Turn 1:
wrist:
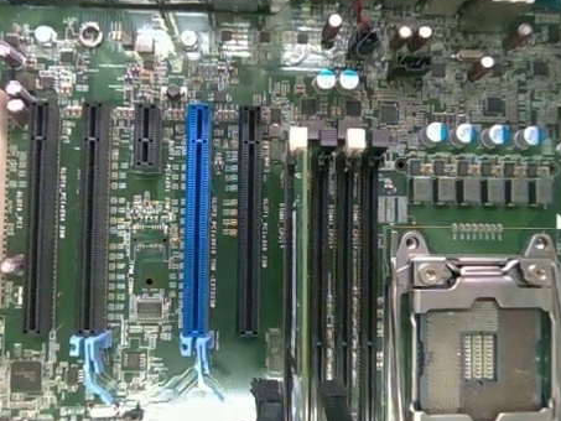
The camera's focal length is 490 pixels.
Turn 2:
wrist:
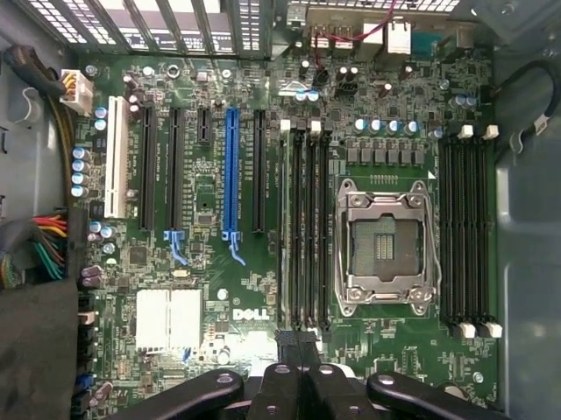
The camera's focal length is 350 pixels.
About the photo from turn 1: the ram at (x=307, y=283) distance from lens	20 centimeters.
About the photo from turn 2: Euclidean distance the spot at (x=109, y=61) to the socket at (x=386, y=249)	25 centimeters.
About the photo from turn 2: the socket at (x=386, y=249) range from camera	26 centimeters.
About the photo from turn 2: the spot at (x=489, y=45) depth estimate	28 centimeters.
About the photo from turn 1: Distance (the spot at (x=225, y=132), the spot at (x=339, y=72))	5 centimeters.
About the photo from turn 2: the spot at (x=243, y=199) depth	26 centimeters.
